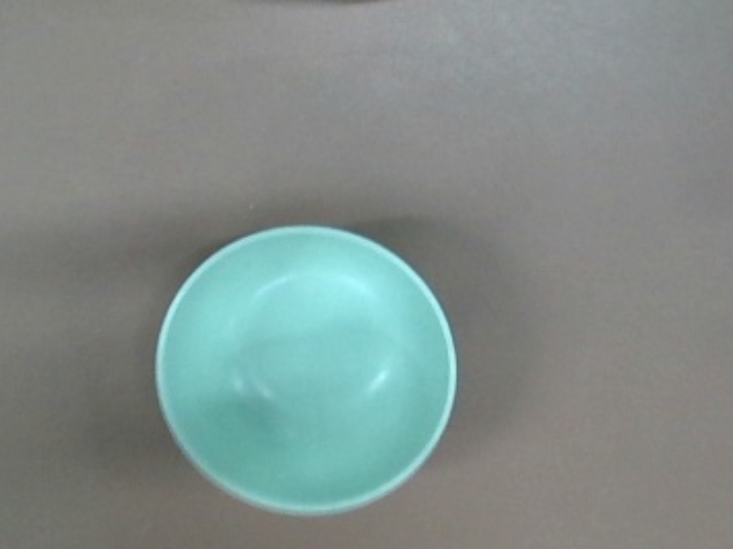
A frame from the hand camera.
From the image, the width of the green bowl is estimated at 136 millimeters.
